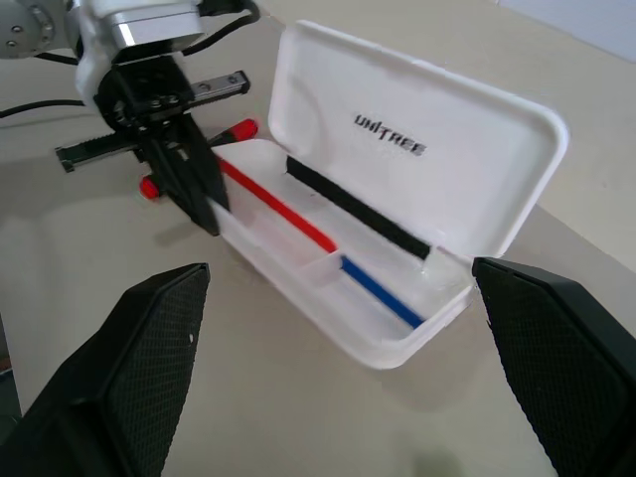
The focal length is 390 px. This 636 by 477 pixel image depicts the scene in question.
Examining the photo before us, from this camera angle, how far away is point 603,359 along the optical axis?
60 millimetres

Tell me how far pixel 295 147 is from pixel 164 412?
26.2 cm

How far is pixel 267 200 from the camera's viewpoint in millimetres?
279

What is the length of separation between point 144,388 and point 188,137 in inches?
7.69

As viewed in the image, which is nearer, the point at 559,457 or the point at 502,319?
the point at 559,457

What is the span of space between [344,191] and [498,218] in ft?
0.34

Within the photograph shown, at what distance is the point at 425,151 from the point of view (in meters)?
0.23

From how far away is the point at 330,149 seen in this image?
28.8cm

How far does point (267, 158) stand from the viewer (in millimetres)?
311

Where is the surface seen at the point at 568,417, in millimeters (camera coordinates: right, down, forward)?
(44, 31, 66)

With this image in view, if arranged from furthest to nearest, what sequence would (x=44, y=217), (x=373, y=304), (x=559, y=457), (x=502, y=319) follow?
(x=44, y=217)
(x=373, y=304)
(x=502, y=319)
(x=559, y=457)

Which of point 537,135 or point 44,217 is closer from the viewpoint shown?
point 537,135

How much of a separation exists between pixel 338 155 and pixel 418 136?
2.66 inches

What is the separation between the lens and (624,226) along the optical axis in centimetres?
32.5

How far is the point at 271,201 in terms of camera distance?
0.28 meters

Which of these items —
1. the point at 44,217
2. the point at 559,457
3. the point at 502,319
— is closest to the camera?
the point at 559,457

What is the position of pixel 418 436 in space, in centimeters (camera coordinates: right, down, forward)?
(5.8, 10.8, 21.1)

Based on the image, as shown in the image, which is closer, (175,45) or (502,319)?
(502,319)

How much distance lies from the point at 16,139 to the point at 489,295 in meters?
0.39

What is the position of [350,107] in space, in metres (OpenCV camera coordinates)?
(0.025, -0.088, 0.264)

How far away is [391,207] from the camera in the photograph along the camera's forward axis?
26.2cm

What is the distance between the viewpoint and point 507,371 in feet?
0.28

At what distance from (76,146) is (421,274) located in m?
0.22
